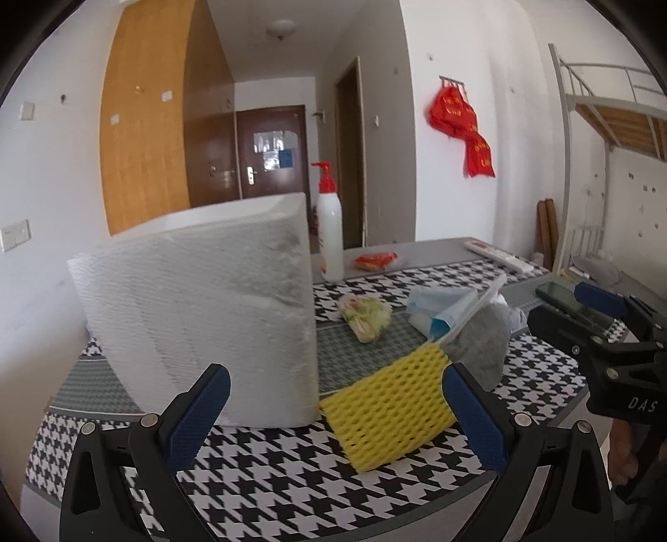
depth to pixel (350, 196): 275 centimetres
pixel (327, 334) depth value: 30 centimetres
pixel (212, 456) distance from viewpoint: 15 centimetres
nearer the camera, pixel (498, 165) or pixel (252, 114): pixel (498, 165)
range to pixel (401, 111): 127 centimetres
